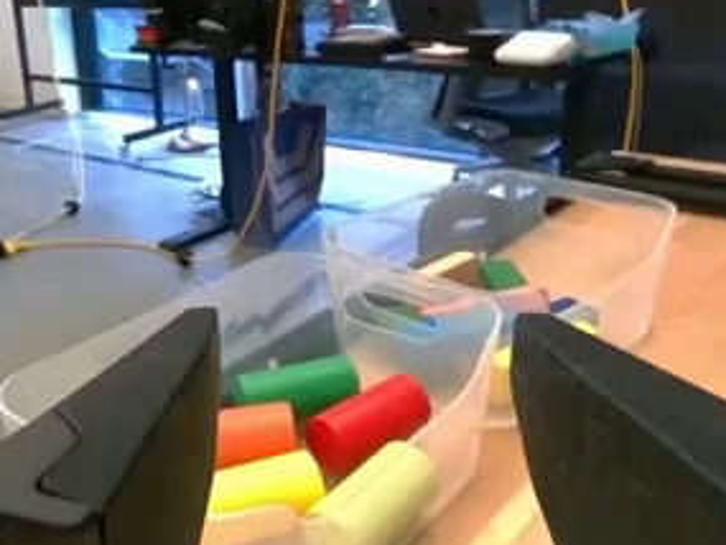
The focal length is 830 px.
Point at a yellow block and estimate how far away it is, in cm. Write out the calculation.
Location: (363, 518)
Opposite edges: (346, 479), (399, 541)
Apparent span = sqrt((399 - 346)^2 + (541 - 479)^2) = 82 px
Real span ≈ 3.2 cm
Depth = focal length * real span / apparent span = 830 * 3.2 / 82 = 32.4 cm
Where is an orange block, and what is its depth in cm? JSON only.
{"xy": [256, 426], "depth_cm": 37.8}
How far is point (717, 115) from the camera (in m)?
2.814
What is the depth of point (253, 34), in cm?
243.4
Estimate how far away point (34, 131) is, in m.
4.852
